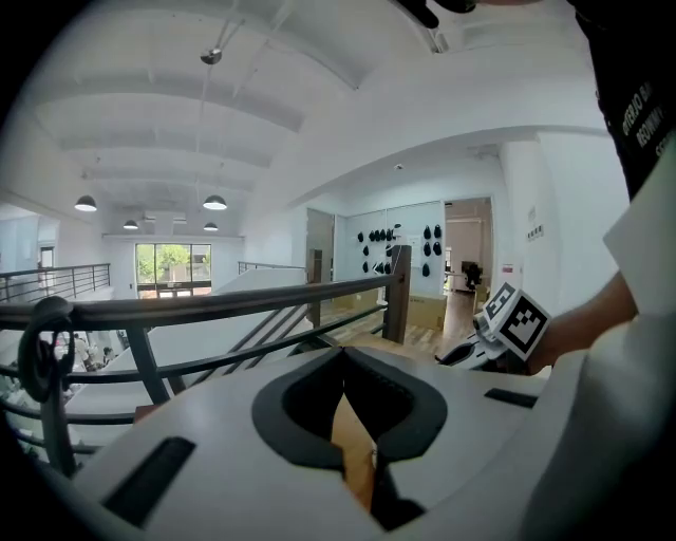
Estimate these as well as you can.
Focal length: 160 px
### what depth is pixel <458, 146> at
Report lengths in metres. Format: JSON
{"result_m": 0.9}

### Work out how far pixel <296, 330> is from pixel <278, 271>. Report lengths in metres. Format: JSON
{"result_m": 0.9}

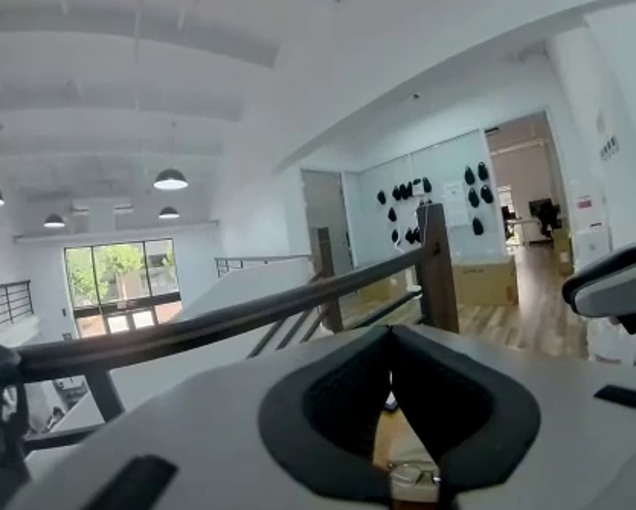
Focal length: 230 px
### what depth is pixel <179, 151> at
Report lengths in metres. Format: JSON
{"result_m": 4.4}

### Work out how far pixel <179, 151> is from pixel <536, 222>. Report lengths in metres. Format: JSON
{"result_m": 8.3}

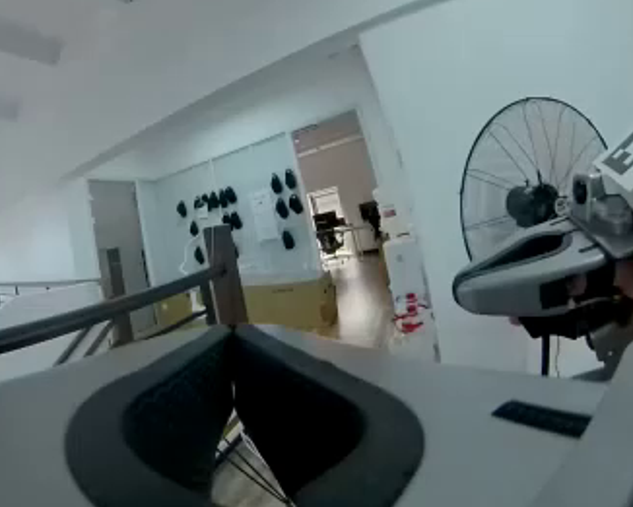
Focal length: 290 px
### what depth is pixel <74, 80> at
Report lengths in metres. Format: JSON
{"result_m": 2.0}

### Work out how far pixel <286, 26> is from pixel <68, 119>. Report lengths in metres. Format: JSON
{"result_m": 2.5}

